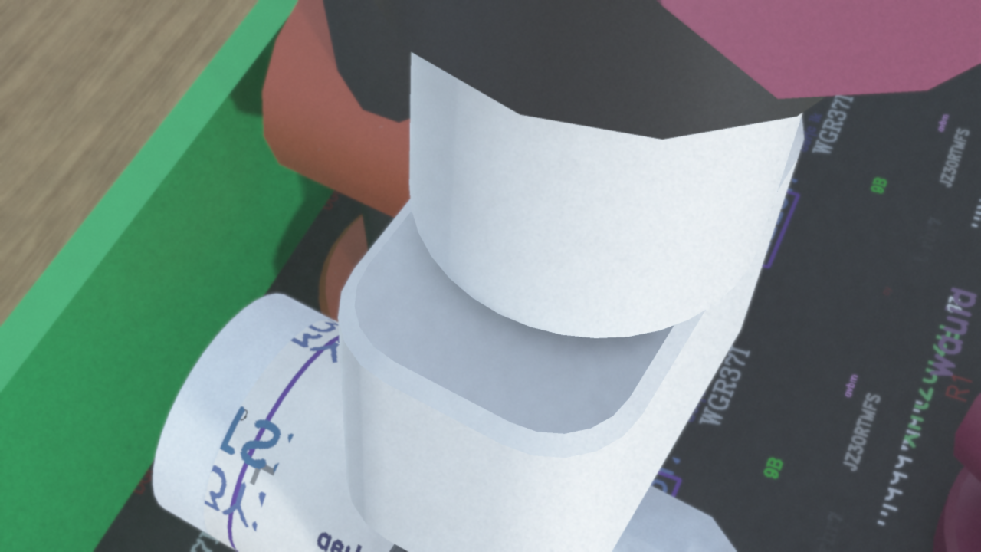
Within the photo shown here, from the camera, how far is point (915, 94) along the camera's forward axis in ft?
2.924

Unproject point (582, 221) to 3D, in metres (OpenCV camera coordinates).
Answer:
(0.012, -0.007, 0.203)

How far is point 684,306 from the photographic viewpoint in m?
0.224

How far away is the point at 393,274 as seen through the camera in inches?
9.22

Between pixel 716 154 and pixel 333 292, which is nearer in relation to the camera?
pixel 716 154

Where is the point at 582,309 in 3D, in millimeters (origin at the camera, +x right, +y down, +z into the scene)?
(13, 5, 220)

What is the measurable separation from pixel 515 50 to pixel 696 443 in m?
0.595

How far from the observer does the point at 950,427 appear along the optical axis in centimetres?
74.5

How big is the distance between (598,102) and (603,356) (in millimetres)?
64

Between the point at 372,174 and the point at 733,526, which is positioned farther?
the point at 733,526

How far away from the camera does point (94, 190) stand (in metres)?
2.100

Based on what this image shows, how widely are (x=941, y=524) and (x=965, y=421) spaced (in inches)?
3.25

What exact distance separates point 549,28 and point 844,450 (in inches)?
23.99

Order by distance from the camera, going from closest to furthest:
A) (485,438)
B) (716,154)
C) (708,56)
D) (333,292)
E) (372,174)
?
1. (708,56)
2. (716,154)
3. (485,438)
4. (372,174)
5. (333,292)

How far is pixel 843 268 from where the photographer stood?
811 mm

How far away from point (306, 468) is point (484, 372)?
0.125 m

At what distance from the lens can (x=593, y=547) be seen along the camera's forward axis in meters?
0.251

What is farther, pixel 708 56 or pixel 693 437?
pixel 693 437

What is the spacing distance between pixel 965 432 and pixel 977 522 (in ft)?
0.226

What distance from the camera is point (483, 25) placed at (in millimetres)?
170

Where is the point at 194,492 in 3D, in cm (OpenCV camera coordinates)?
(-7.0, 5.1, 35.1)

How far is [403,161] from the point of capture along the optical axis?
0.630 m

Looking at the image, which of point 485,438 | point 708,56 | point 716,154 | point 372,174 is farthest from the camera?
point 372,174
